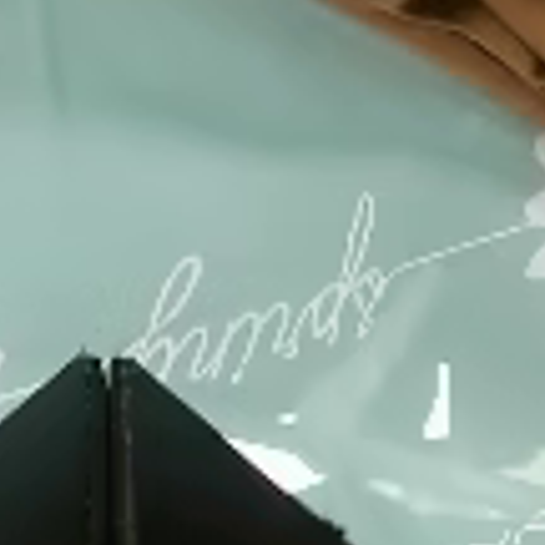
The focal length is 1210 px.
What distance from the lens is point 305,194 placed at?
348 millimetres

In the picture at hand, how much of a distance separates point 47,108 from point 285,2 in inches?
3.06

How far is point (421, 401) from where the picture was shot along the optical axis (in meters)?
0.395

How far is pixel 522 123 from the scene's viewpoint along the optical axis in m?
0.399

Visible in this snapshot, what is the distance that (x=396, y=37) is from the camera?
0.357m

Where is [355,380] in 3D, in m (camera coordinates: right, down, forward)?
(0.025, 0.033, 0.375)

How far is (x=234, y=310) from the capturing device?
340 millimetres

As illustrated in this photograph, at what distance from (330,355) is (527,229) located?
0.291 ft

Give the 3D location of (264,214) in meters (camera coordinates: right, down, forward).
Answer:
(-0.002, -0.016, 0.340)

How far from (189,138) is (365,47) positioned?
0.065 metres

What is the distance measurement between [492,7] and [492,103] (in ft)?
0.117

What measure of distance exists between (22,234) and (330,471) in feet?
0.438

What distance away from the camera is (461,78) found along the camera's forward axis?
0.378m

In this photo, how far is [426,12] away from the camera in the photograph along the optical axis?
35.6 cm

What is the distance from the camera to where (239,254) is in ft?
1.107

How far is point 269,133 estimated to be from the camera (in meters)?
0.336

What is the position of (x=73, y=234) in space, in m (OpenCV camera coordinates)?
(-0.050, -0.009, 0.302)

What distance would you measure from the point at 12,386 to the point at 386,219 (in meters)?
0.129
